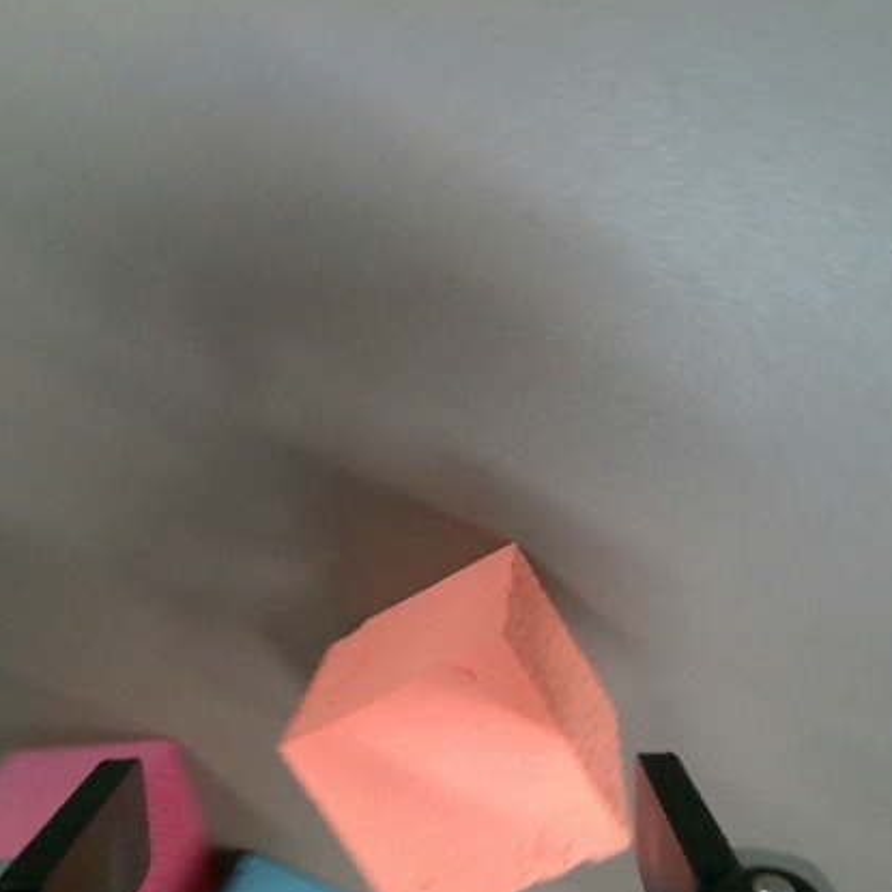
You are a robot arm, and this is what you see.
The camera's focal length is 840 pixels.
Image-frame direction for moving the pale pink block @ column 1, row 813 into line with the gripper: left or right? right
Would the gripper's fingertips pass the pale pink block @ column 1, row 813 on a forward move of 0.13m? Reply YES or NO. YES
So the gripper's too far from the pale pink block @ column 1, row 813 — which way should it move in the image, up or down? down
